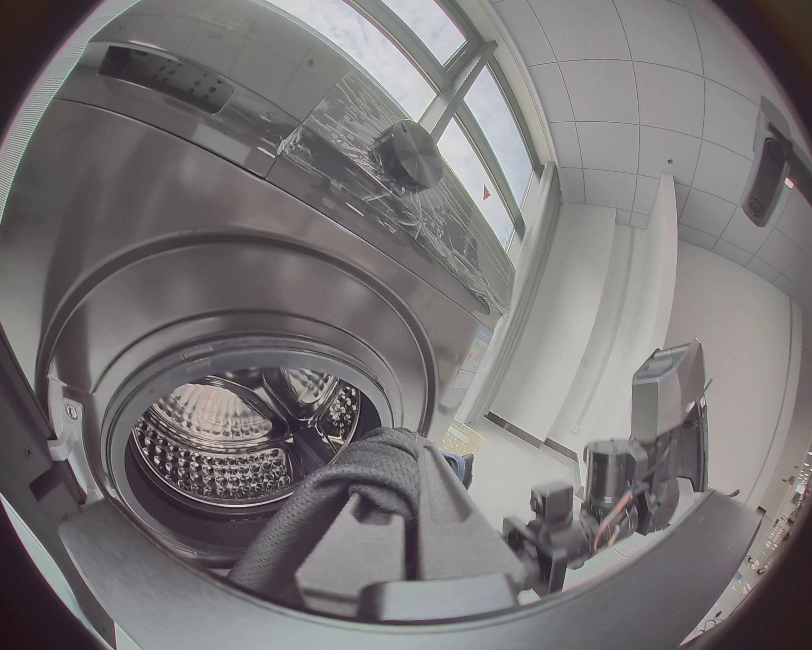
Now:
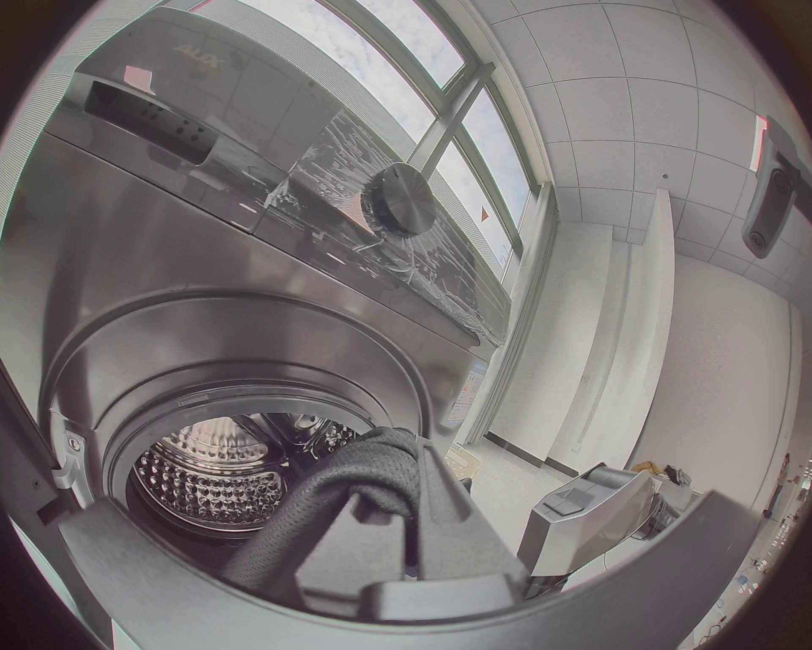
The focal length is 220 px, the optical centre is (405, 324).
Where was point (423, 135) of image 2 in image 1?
[424, 112]
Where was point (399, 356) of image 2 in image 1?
[406, 314]
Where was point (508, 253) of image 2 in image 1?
[510, 234]
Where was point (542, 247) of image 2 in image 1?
[545, 227]
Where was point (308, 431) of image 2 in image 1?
[312, 406]
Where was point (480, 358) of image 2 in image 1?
[485, 325]
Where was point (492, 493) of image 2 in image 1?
[493, 471]
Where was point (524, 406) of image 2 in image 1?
[524, 386]
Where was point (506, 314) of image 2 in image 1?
[510, 283]
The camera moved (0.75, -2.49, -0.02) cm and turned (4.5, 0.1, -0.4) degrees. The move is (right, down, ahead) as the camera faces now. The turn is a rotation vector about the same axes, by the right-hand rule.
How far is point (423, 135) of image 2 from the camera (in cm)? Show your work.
Same point in image 1: (424, 112)
Lens distortion: too large to triangulate
Estimated depth ~ 101.6 cm
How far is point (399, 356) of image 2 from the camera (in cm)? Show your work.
Same point in image 1: (406, 314)
Lens distortion: small
Without the rotation = (406, 314) rotated by (-4.5, -0.1, 0.4) degrees = (406, 331)
Disparity in y = 331 - 356 = -25 px
Pixels from centre = 331 - 324 = 7 px
Depth = (focal length * move down - pixels from centre * move ahead) / disparity = (220 * (-2.49) - 7 * (-0.02)) / (-25) = (-547.8 - (-0.14)) / (-25) = -547.66 / (-25) = 21.9 cm
